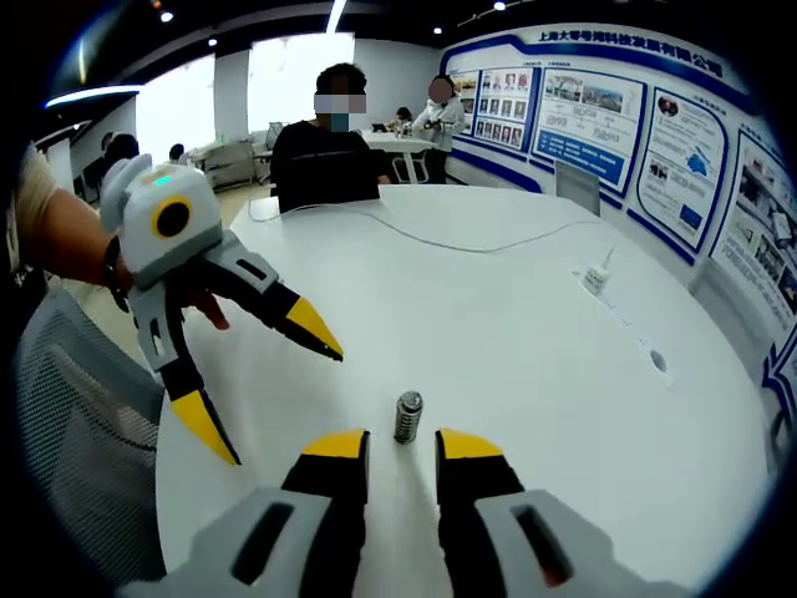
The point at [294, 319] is 7.7 centimetres above the work surface.
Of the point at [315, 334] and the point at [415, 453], the point at [315, 334] is higher.
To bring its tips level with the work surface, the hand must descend 6.0 centimetres.
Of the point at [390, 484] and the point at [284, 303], the point at [284, 303] is higher.
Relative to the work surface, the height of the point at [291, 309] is 8.0 centimetres.
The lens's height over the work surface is 18.9 centimetres.
